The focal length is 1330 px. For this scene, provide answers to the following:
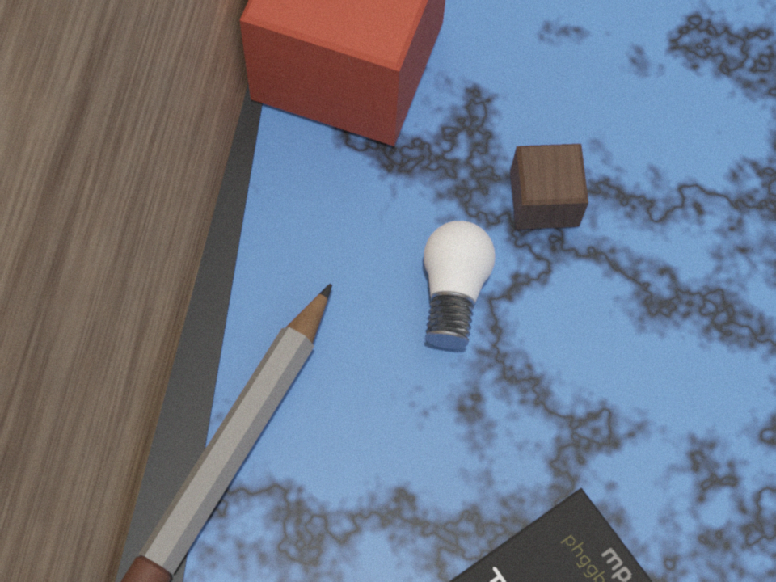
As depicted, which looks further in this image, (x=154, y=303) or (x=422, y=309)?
(x=422, y=309)

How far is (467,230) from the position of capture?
353 millimetres

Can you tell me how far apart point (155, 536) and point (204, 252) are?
0.08 meters

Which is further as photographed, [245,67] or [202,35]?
[245,67]

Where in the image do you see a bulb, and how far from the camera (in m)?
(455, 280), 0.349 m

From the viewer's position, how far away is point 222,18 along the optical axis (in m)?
0.33

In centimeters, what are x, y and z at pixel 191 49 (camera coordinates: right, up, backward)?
(-4.5, 5.5, -30.7)

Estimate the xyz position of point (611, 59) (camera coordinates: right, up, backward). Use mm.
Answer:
(66, 68, -394)

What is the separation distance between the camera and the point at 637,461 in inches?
13.77

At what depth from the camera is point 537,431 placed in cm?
35.2

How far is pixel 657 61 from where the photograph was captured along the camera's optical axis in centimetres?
39.4

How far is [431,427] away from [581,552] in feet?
0.19

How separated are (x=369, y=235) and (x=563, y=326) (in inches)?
2.32

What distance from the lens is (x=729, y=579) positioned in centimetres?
33.9

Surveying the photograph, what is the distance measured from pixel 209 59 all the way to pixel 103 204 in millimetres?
83

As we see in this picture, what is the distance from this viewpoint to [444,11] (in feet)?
1.31

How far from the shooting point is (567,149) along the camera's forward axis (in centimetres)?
36.2
